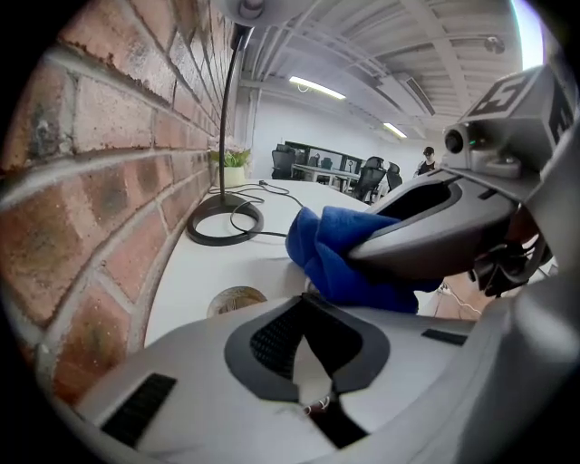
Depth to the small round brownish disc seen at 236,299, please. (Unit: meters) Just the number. 0.12
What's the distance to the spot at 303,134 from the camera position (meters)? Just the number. 3.35
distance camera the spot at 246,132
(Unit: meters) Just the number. 2.83
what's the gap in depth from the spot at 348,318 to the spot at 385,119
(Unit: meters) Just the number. 2.98
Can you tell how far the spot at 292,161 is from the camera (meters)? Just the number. 2.95
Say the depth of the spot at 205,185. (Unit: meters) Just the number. 0.39
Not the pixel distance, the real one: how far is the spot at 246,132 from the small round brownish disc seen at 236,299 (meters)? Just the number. 3.82
